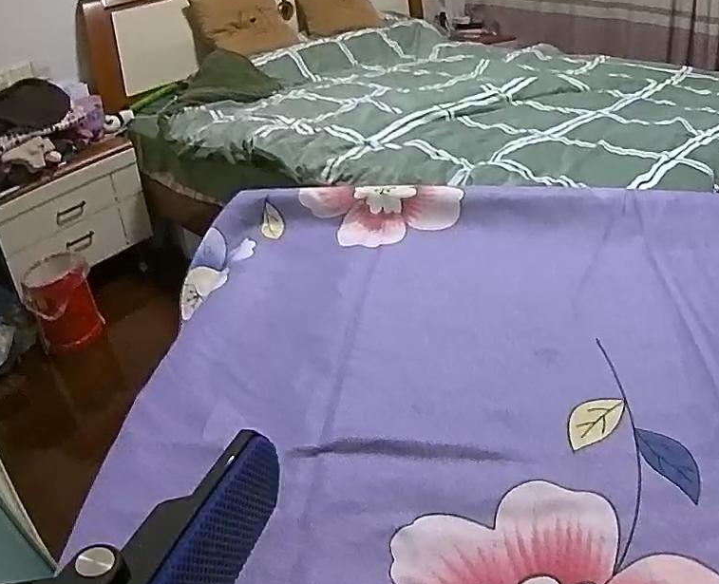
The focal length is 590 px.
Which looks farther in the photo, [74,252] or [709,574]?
[74,252]

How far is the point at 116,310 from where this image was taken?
193.2cm

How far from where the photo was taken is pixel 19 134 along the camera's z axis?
164.1cm

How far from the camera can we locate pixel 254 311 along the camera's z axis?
1.519ft

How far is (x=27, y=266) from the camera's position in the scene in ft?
5.71

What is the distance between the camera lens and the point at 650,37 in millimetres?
2703

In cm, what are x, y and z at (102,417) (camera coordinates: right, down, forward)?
(-73.2, 33.9, 149.2)

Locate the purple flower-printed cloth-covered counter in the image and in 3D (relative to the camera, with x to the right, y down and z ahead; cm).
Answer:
(514,336), at (10.8, 3.2, 39.9)

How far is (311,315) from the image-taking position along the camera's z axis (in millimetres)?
451

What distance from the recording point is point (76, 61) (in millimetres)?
2000

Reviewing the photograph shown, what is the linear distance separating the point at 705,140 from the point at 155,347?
1663mm

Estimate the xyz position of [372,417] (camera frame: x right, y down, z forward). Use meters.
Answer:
(0.006, 0.075, 0.350)

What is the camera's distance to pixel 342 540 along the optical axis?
0.27 metres

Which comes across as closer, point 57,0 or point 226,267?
point 226,267

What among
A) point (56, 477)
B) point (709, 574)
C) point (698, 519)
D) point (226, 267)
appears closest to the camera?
point (709, 574)

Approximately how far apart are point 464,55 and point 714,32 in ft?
4.74

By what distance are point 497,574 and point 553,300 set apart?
24.2 centimetres

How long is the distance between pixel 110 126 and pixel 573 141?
1639 mm
